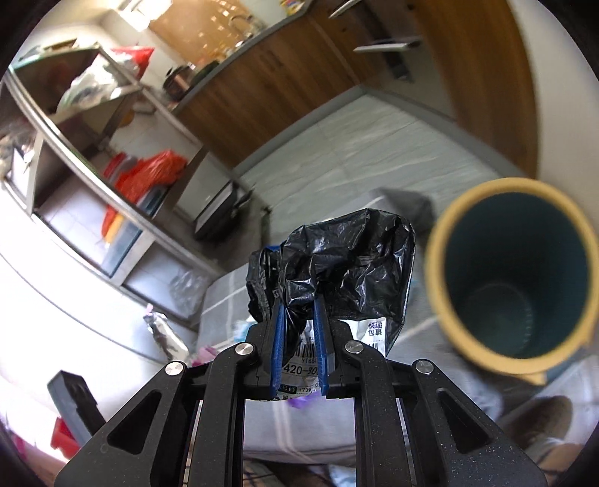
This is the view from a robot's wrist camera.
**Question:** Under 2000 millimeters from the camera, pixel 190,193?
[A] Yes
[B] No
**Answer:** [A] Yes

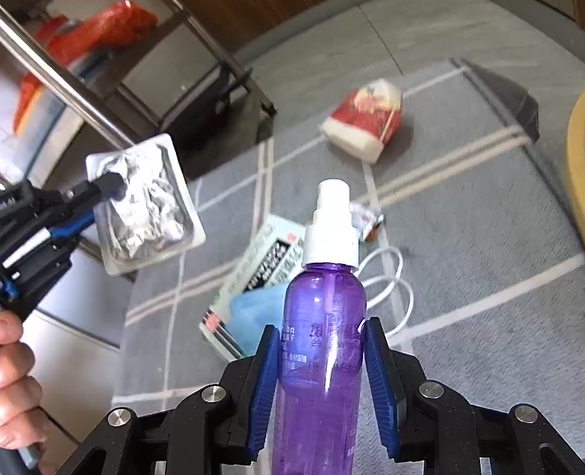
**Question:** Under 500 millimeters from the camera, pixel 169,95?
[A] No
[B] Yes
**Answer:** [A] No

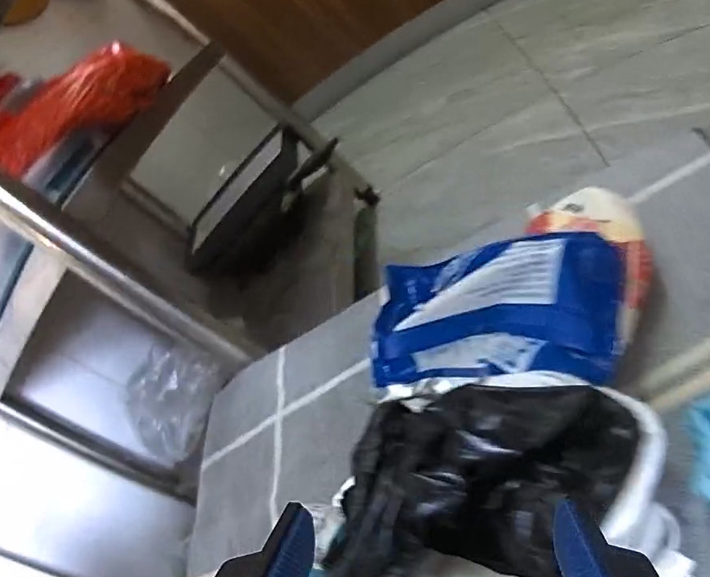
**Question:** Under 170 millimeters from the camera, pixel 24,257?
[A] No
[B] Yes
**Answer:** [A] No

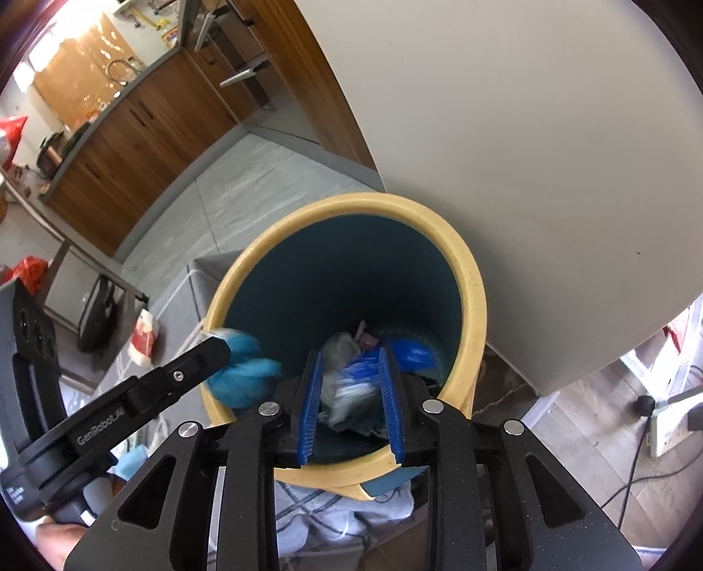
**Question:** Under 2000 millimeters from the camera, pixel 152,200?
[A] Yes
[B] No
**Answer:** [A] Yes

